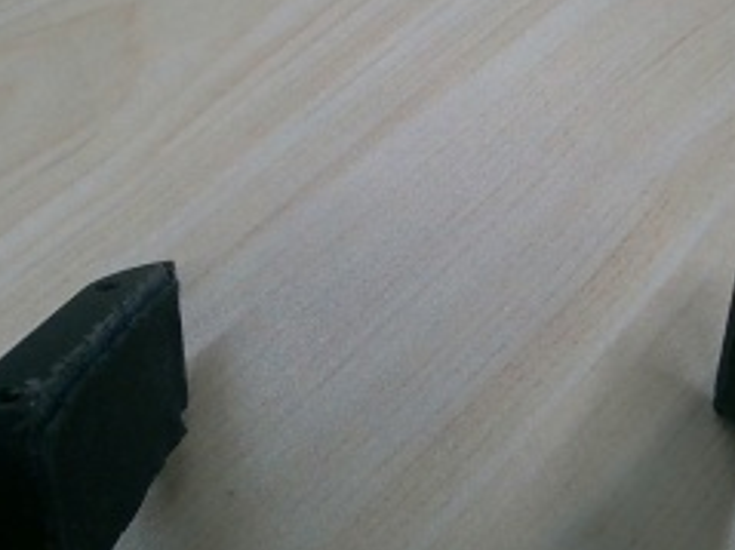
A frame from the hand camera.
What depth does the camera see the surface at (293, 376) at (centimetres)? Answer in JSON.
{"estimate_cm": 10.8}

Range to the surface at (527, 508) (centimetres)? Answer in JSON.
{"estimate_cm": 9.7}

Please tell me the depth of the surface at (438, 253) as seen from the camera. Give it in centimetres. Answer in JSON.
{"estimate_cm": 11.6}

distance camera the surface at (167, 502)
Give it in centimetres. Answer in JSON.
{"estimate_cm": 10.0}

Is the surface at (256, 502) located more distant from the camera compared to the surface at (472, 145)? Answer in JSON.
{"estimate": false}

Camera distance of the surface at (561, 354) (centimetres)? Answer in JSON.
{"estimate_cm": 10.7}

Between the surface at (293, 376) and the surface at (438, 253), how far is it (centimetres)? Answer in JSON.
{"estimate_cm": 3.2}

